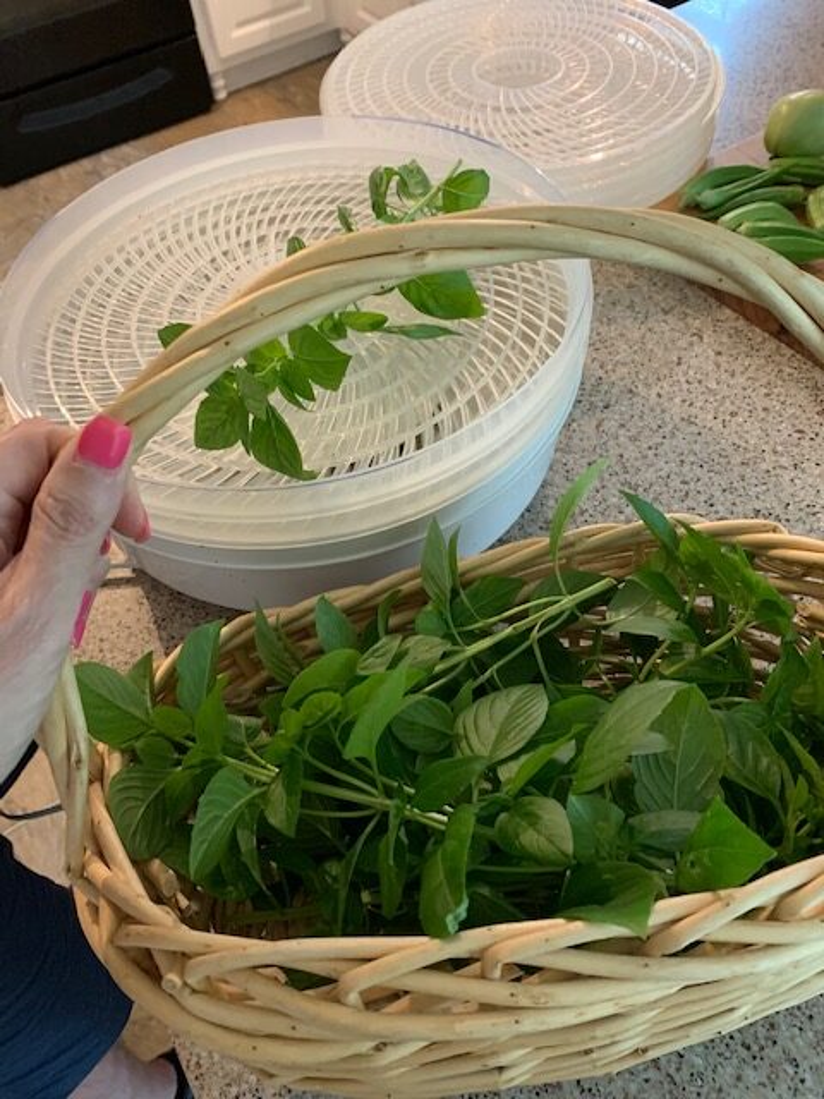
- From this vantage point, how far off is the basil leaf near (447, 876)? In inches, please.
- 26.1 in
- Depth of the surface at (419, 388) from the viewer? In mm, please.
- 950 mm
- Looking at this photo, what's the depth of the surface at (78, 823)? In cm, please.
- 72.4 cm
